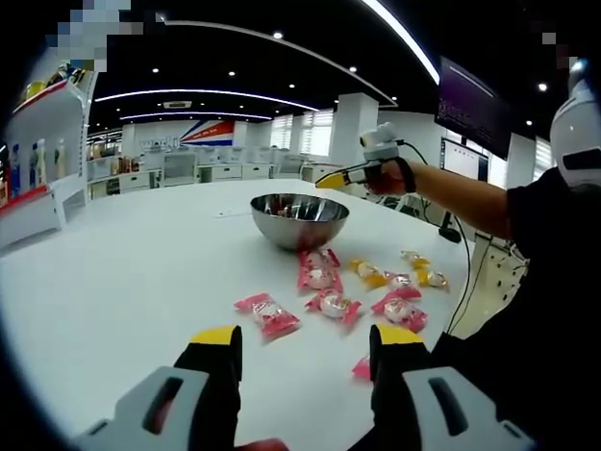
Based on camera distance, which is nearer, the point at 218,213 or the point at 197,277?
the point at 197,277

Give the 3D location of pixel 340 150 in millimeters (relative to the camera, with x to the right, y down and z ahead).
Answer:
(904, -1702, 4320)

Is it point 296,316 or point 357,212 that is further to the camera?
point 357,212

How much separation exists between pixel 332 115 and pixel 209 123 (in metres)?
4.339

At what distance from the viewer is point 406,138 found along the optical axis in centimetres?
422.4

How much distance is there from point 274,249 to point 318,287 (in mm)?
145

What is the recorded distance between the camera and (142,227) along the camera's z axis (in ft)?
1.406

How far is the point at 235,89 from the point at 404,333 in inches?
220.61

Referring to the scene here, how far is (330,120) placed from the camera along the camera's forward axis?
5.139 m

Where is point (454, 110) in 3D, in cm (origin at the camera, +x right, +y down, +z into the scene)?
(67.0, -51.7, 59.0)

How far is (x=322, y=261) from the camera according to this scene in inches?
13.81

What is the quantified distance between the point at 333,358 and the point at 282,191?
2.761ft

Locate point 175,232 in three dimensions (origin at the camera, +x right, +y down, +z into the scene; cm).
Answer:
(-30.6, 1.5, 42.9)

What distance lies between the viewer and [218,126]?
6.734 metres

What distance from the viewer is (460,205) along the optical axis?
32.0 centimetres

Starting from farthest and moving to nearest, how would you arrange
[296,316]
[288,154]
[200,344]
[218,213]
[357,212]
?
[288,154] → [357,212] → [218,213] → [296,316] → [200,344]

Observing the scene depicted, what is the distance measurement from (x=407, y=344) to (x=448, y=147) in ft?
3.525

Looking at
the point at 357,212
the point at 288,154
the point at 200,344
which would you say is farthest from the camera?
the point at 288,154

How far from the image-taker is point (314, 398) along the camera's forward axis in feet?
0.443

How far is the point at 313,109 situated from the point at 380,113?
6.346 ft

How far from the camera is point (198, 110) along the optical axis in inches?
211.49

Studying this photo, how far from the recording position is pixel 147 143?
18.326 ft

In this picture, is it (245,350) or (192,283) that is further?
(192,283)
